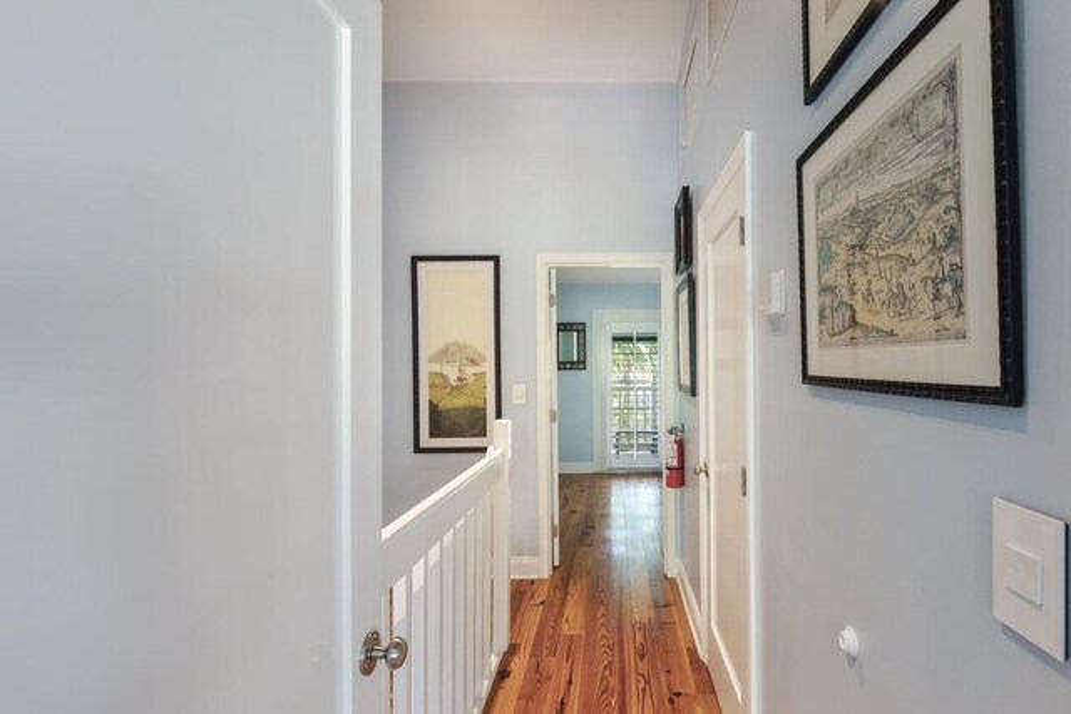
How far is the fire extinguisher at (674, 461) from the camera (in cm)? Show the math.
Edges: (674, 425), (674, 488)
Physical size ≈ 37.2 cm
Size in the image = 488 − 425 = 63 px
Focal length ≈ 520 px
Depth = focal length × physical size ÷ size in the image = 520 × 37.2 ÷ 63 = 307.0 cm
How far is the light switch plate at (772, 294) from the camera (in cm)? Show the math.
Edges: (772, 271), (773, 318)
Physical size ≈ 11.4 cm
Size in the image = √((773 − 772)² + (318 − 271)²) = 47 px
Depth = focal length × physical size ÷ size in the image = 520 × 11.4 ÷ 47 = 126.1 cm
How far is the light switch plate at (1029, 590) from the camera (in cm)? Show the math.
Edges: (993, 498), (1064, 662)
Physical size ≈ 17.9 cm
Size in the image = √((1064 − 993)² + (662 − 498)²) = 179 px
Depth = focal length × physical size ÷ size in the image = 520 × 17.9 ÷ 179 = 52.0 cm
